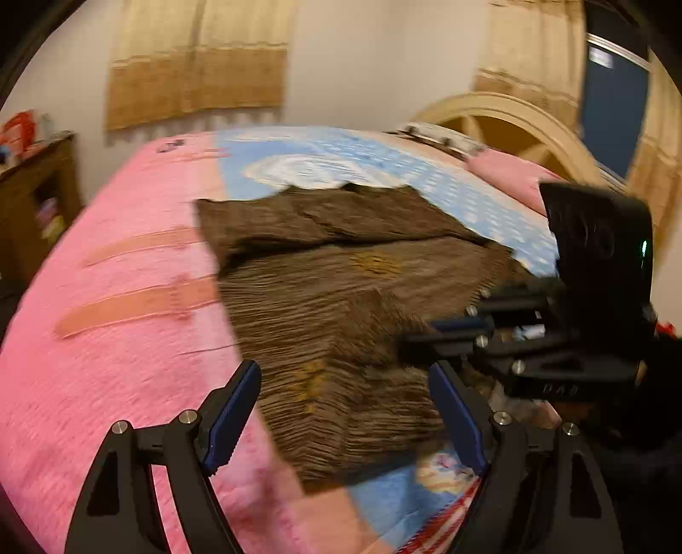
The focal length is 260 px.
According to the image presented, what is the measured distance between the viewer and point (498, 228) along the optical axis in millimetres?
477

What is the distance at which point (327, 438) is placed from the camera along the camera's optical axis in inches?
5.80

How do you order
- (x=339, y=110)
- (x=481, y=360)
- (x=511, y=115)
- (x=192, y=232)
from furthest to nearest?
(x=339, y=110) > (x=511, y=115) > (x=192, y=232) > (x=481, y=360)

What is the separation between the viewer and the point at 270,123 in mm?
1807

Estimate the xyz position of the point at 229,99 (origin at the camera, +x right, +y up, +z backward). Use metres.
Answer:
(-0.871, 1.485, -1.449)

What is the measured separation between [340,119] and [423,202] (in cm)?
214.6

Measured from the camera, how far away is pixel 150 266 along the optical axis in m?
0.223

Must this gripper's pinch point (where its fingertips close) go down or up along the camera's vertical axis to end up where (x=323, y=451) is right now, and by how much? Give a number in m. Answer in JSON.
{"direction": "down", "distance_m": 0.062}

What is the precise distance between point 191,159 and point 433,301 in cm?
70.6

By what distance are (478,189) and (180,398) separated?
89.2 cm

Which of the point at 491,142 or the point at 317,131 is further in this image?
the point at 491,142

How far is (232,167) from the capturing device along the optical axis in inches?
20.25

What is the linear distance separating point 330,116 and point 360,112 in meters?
0.310

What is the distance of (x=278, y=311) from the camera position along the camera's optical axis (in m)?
0.215

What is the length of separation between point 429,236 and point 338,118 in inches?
88.96

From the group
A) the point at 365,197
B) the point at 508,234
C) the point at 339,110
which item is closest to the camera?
the point at 365,197

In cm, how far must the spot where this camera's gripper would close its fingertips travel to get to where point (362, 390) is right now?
5.8

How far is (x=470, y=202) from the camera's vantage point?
0.578 m

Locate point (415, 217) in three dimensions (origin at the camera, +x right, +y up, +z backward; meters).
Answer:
(0.115, 0.124, -0.398)

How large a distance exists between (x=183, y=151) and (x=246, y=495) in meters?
0.914

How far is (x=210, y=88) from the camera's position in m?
1.299

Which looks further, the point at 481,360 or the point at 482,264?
the point at 482,264

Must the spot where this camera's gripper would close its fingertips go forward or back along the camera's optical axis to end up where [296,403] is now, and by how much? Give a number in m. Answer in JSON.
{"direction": "forward", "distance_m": 0.030}

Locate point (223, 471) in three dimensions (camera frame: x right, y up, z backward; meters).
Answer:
(-0.071, -0.105, -0.118)

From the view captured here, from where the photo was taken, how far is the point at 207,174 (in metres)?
0.457

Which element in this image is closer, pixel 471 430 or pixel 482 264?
pixel 471 430

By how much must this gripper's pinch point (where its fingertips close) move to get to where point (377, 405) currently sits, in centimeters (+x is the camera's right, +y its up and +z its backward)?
(2.4, -4.2, -3.9)
